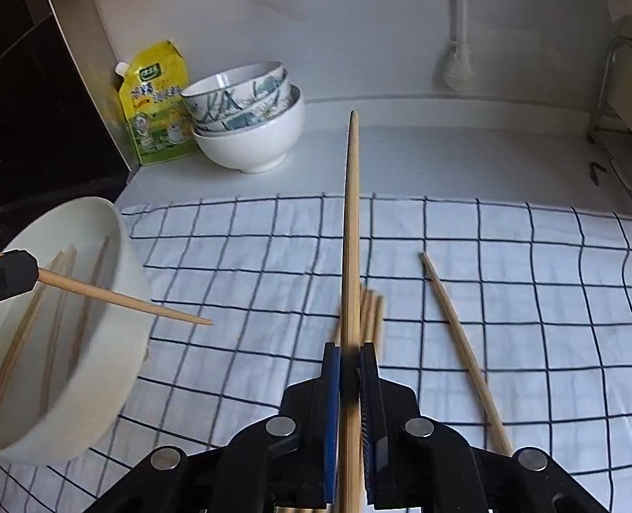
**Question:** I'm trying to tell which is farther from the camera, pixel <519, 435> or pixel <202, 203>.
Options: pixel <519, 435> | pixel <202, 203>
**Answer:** pixel <202, 203>

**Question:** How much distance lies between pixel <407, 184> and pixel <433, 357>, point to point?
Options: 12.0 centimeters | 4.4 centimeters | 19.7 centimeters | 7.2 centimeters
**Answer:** 19.7 centimeters

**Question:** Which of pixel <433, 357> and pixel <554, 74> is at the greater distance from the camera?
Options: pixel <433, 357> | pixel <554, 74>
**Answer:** pixel <554, 74>

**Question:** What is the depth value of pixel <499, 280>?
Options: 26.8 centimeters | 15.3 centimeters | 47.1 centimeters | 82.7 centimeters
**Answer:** 26.8 centimeters

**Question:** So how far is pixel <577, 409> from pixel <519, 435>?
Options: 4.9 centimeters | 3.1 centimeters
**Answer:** 4.9 centimeters

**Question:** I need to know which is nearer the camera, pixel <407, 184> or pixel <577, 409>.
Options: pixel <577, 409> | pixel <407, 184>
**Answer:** pixel <577, 409>

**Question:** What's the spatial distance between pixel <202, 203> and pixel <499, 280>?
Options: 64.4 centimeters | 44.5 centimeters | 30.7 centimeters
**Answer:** 30.7 centimeters

